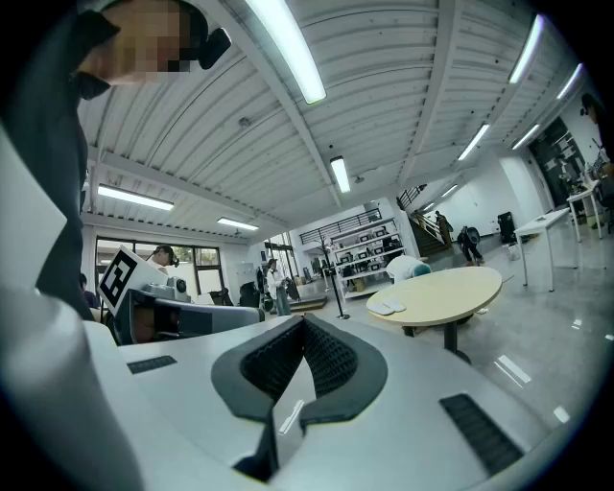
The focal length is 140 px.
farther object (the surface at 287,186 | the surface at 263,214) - The surface at 263,214.
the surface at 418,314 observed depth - 2 ft.
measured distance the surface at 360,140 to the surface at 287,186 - 6 ft.
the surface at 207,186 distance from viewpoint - 8 ft.
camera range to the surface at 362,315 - 9 ft.
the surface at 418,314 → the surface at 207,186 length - 11 ft.
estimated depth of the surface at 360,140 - 7 ft.
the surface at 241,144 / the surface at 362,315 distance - 12 ft.
